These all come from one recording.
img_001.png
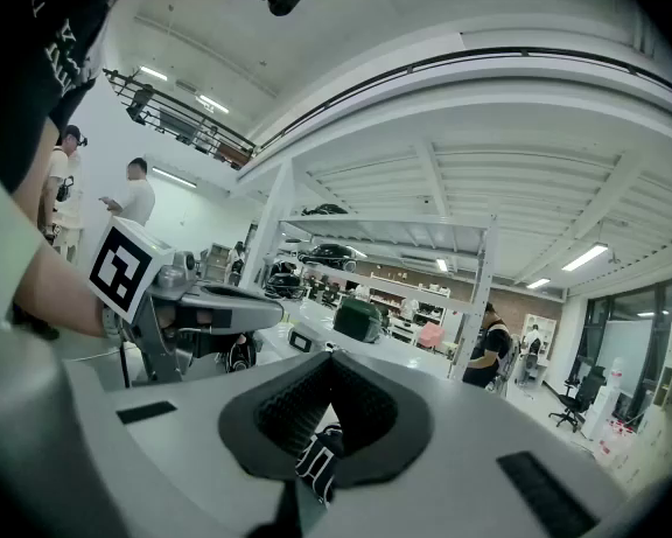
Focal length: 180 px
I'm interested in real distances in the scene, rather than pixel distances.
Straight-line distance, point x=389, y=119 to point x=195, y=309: five feet.
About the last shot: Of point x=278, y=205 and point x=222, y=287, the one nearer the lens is point x=222, y=287.
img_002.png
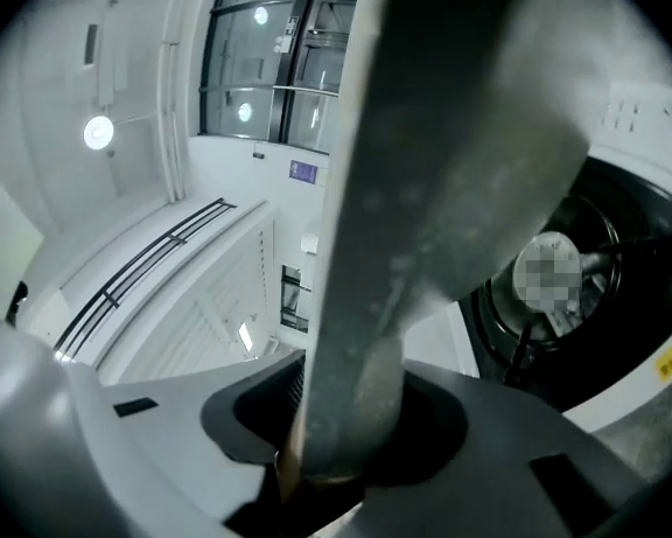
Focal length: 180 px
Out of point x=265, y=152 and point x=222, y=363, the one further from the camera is point x=222, y=363.
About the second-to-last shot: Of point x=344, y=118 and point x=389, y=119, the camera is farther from point x=344, y=118.
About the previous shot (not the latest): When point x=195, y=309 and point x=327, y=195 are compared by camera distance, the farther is point x=327, y=195.
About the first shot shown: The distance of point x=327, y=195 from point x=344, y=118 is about five feet.
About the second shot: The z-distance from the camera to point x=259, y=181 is nine feet.
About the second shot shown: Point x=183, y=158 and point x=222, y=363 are fourteen feet apart.
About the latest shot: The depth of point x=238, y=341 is twelve feet.
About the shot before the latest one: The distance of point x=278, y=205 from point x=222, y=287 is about six feet.
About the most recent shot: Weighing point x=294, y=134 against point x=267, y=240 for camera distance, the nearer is point x=294, y=134.
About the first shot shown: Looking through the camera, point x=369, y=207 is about eleven feet away.
